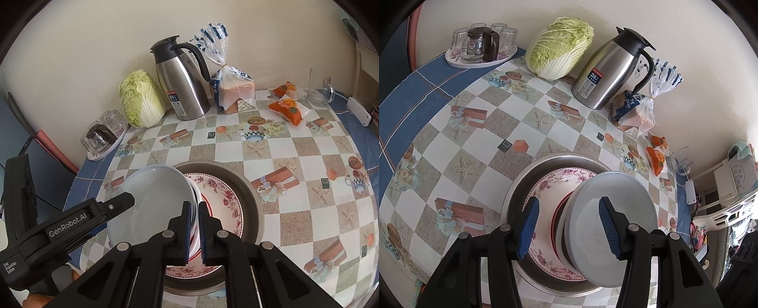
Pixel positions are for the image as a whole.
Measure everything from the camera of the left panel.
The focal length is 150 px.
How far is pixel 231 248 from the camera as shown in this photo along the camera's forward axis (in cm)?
6.5

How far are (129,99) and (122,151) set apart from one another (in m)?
0.198

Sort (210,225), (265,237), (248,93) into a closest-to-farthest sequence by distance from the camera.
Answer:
(210,225)
(265,237)
(248,93)

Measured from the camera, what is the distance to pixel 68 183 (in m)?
1.094

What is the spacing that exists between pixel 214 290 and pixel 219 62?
18.56 inches

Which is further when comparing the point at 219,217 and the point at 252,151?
the point at 252,151

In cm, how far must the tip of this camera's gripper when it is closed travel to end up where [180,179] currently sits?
3.5

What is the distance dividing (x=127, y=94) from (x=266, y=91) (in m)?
0.480

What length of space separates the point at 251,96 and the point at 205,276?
430mm

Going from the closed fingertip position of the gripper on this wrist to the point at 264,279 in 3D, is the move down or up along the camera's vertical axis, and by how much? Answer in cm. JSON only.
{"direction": "down", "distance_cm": 1.7}

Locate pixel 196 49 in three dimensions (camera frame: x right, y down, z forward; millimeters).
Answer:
(12, -304, 284)

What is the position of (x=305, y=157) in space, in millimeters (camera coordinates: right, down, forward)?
(256, -22, 253)

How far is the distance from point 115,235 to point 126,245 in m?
0.098

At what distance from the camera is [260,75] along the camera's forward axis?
1.347ft

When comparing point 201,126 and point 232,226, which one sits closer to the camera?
point 232,226

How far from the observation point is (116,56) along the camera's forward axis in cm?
39.5

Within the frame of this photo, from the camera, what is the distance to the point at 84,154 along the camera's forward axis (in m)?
1.026

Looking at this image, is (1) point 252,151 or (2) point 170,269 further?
(1) point 252,151

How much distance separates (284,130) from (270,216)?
22.6cm

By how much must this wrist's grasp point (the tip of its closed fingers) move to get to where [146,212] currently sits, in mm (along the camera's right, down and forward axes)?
(-58, 20, 40)

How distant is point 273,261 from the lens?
0.052m

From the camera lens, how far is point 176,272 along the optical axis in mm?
173

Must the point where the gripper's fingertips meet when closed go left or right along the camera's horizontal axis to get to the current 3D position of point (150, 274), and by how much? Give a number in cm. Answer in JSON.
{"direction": "left", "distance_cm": 1.9}

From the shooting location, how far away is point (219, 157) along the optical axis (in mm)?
337

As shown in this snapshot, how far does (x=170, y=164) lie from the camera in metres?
0.378

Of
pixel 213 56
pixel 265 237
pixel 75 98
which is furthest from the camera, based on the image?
pixel 75 98

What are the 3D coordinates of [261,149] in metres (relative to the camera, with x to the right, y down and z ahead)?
(0.161, -0.041, 0.308)
